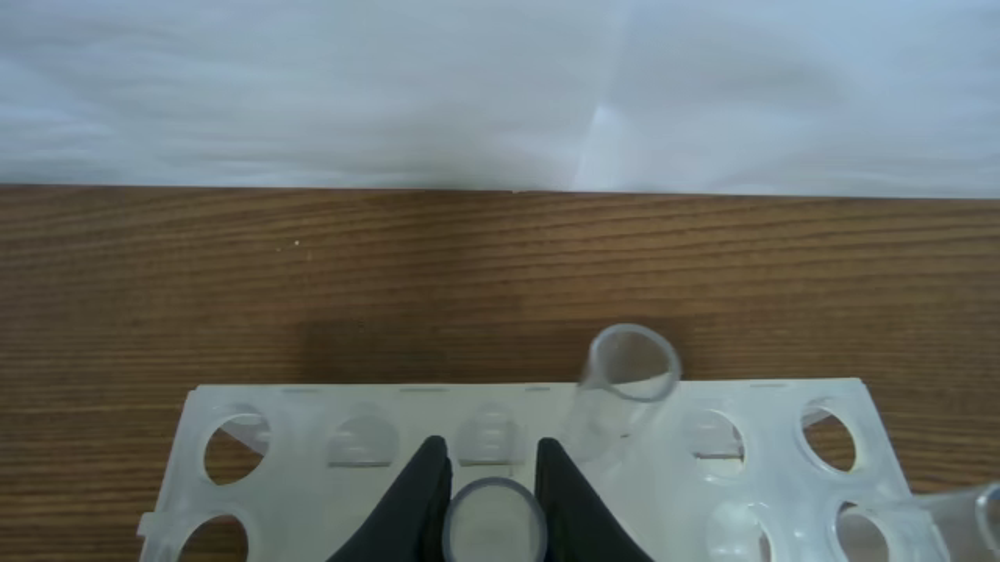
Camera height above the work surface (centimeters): 21.9
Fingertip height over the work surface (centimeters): 11.7
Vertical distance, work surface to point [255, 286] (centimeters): 0.0
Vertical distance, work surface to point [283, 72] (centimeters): 7.4
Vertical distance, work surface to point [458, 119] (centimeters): 5.0
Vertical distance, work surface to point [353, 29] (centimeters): 9.5
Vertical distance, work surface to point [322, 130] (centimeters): 4.0
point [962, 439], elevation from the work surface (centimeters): 0.0
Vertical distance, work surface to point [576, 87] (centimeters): 7.0
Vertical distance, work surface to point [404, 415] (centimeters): 9.2
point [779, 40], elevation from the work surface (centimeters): 9.6
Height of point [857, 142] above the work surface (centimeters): 4.2
